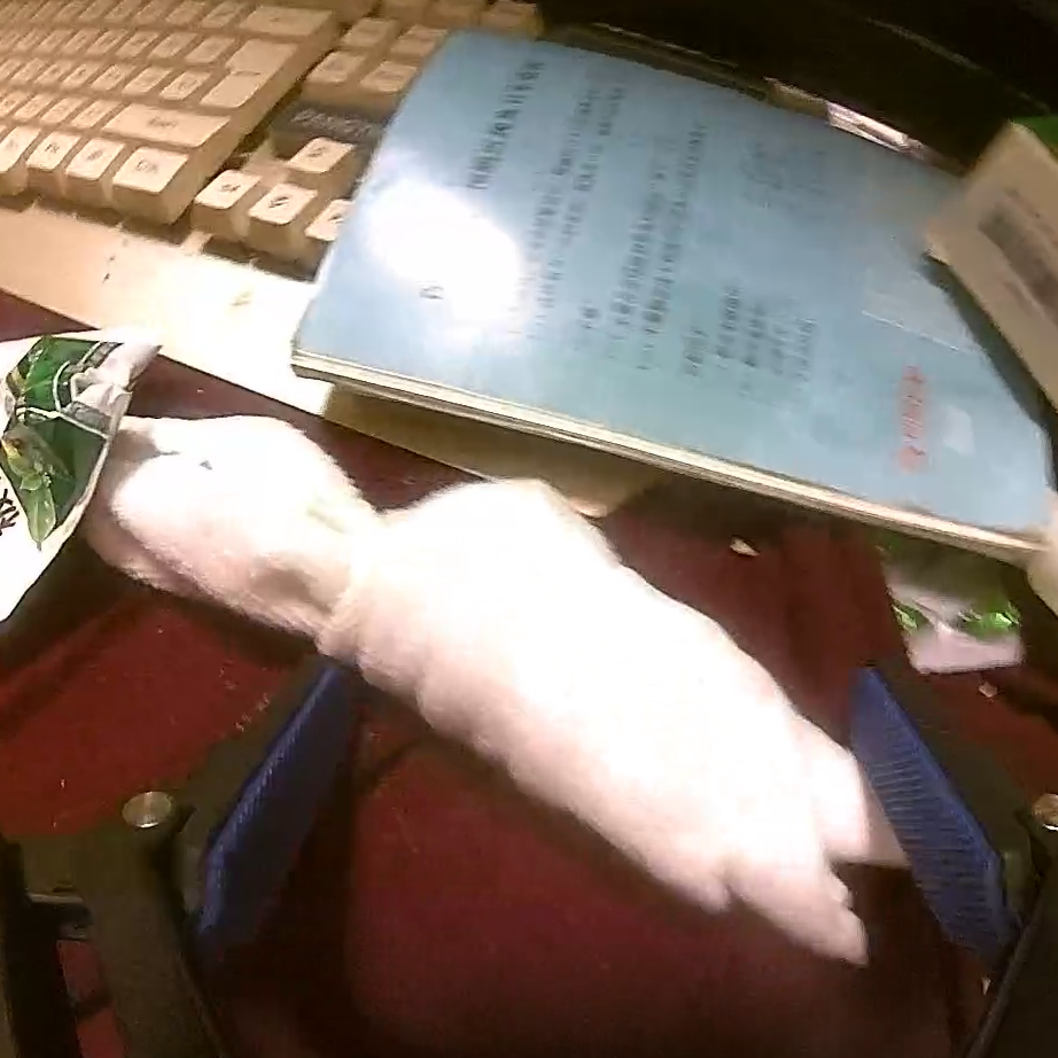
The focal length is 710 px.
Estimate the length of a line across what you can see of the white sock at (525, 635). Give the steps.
Real size ≈ 3.9 cm
Edge pixels: (462, 745), (590, 525)
Size in pixels = √((590 − 462)² + (745 − 525)²) = 255 px
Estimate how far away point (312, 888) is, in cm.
9.8
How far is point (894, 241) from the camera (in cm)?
16.1
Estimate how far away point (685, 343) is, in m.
0.145
